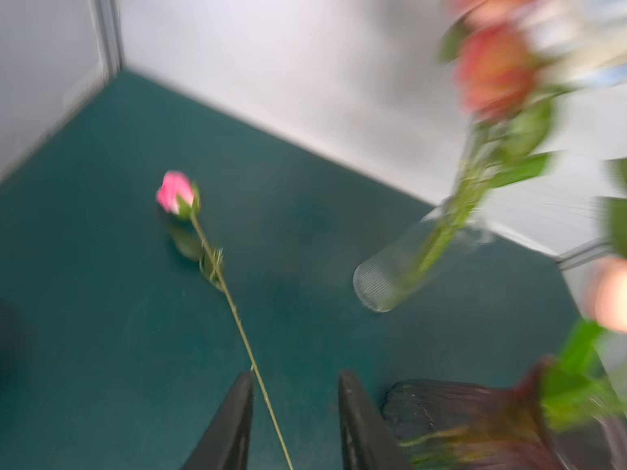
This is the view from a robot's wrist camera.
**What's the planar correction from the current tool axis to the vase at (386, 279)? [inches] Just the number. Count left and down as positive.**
-5.4, 5.9

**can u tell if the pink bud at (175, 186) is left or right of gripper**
left

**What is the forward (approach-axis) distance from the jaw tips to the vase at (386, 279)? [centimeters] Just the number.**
27.3

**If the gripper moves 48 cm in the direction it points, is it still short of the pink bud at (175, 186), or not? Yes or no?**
no

